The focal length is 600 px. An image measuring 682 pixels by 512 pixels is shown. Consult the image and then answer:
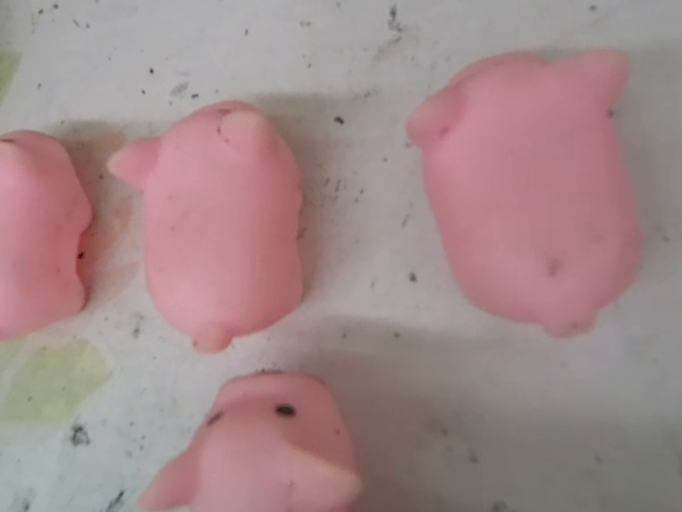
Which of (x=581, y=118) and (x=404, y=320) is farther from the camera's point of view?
(x=404, y=320)

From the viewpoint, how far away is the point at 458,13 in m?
0.133

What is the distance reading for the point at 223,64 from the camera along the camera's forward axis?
0.144 m

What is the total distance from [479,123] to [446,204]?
0.043 feet

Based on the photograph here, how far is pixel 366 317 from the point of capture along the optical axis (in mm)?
120

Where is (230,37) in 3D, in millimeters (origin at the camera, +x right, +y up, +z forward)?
(-29, 51, 145)

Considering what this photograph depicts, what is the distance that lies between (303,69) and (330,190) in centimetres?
3.0

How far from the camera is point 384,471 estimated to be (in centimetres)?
11.2

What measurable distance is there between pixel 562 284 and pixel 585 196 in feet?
0.042

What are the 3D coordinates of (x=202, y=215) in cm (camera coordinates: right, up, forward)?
(-2.6, 0.7, 10.6)

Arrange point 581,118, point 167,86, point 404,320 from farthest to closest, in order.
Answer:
1. point 167,86
2. point 404,320
3. point 581,118

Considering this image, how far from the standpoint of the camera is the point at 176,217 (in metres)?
0.107

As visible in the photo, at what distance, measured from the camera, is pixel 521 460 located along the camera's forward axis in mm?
108

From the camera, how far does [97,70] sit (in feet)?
0.501

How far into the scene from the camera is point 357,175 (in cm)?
12.8

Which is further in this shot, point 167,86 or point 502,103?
point 167,86

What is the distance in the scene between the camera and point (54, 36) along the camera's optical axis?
0.525 ft

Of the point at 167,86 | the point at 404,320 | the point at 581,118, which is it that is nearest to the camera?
the point at 581,118

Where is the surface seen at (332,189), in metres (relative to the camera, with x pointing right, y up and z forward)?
(-0.003, 0.013, 0.129)

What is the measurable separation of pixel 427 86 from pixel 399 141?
0.043 ft

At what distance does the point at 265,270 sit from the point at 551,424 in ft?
0.178

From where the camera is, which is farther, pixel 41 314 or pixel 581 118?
pixel 41 314
